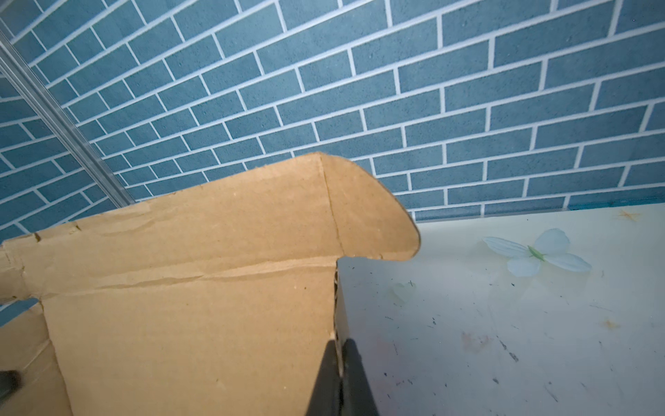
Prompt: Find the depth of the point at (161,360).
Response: about 15.8cm

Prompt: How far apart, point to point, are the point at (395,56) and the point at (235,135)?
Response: about 33.6cm

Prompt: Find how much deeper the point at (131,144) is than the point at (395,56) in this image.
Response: about 22.6cm

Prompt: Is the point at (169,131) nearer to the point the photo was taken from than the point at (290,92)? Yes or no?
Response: no

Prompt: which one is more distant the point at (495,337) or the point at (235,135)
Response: the point at (235,135)

